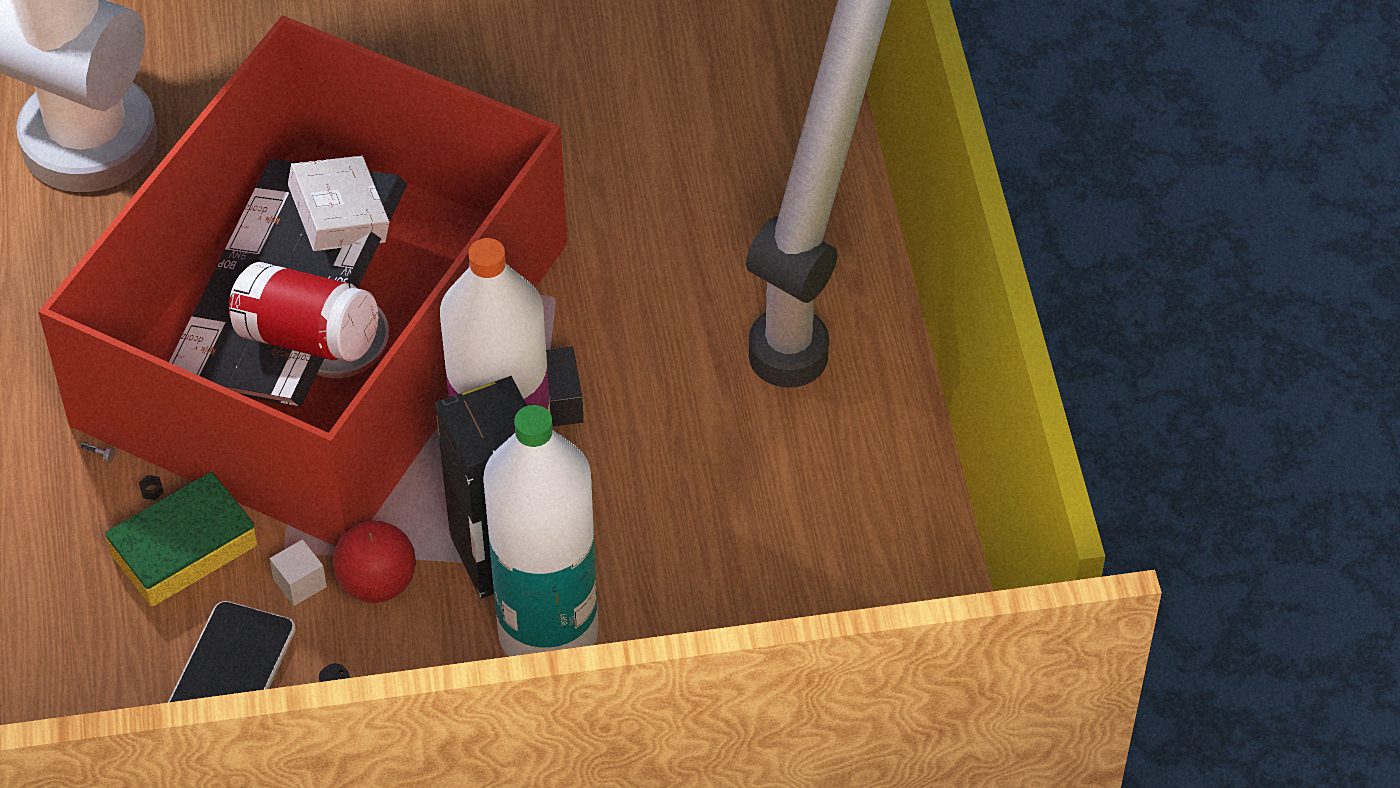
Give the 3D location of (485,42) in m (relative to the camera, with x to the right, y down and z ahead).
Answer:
(-0.216, -0.354, 3.230)

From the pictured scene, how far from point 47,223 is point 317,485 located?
482 mm

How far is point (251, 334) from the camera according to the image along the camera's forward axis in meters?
2.88

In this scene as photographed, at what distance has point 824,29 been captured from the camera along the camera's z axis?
3241 millimetres

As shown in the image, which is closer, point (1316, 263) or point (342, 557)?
point (342, 557)

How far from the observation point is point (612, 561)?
285.7cm

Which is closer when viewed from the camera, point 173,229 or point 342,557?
point 342,557

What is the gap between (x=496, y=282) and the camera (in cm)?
267.7

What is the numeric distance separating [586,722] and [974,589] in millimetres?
634

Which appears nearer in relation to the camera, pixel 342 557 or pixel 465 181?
pixel 342 557

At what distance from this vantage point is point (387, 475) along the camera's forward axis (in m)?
2.88

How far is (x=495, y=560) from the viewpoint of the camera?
268.7 centimetres

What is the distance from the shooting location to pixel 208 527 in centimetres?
283.7

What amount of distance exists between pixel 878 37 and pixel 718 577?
499 millimetres

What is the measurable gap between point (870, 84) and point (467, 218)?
0.42 m

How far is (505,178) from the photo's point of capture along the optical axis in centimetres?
303.0

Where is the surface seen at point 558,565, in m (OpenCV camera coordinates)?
(-0.117, 0.142, 2.659)
